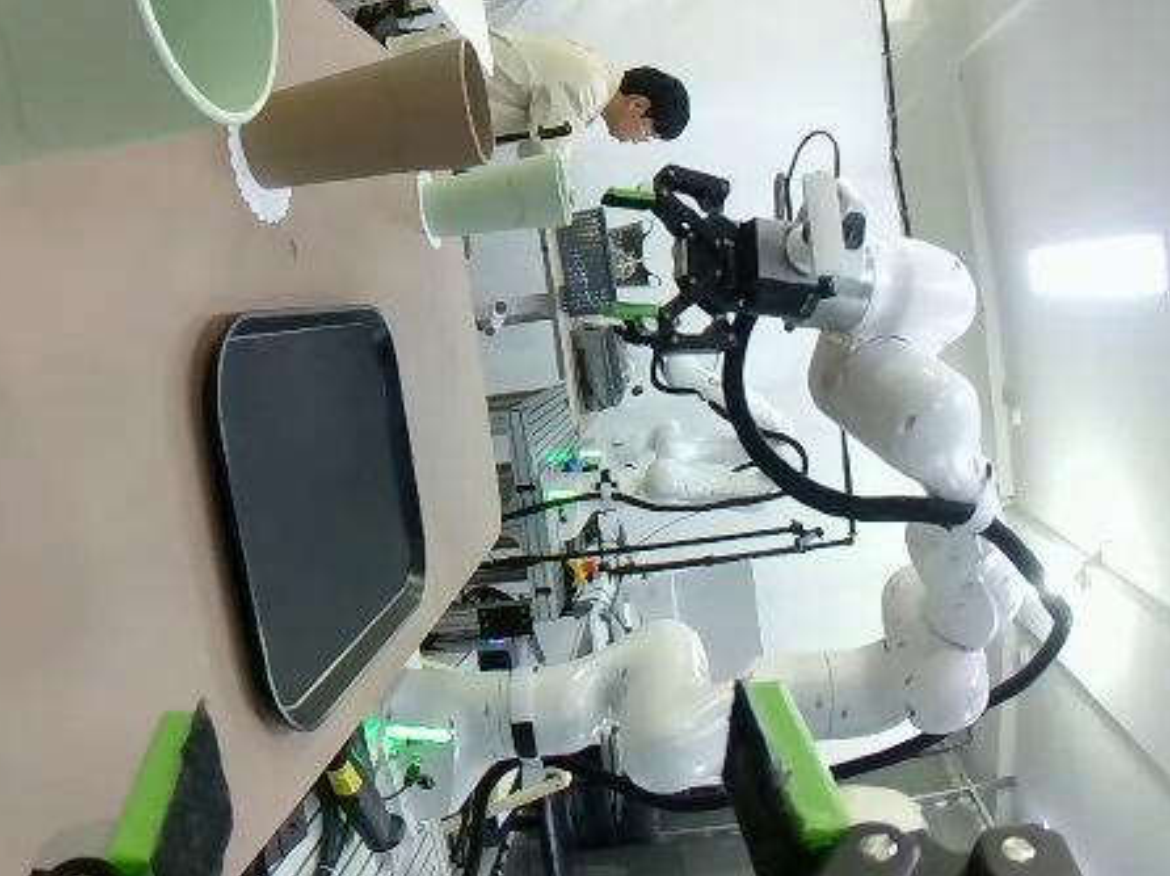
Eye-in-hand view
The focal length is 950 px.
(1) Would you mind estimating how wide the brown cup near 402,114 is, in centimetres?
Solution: Looks like 7.3 cm.
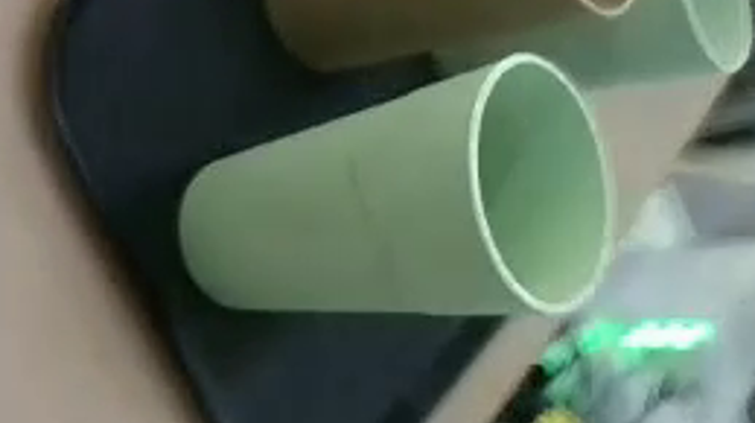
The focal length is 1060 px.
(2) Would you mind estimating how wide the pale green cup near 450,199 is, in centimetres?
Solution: Looks like 7.4 cm.
